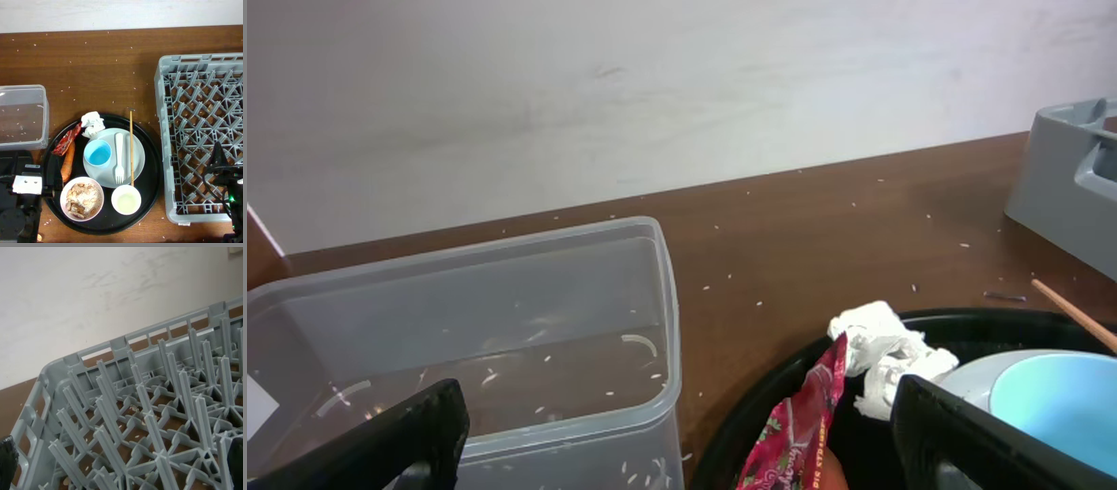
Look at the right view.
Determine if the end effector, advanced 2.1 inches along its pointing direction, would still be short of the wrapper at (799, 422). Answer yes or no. yes
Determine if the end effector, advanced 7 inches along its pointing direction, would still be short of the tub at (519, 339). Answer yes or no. yes
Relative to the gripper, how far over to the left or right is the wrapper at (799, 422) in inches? right by 2.7 inches
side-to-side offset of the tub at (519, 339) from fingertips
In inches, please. left by 5.5 inches
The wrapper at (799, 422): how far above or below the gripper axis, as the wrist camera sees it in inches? down by 5.2 inches
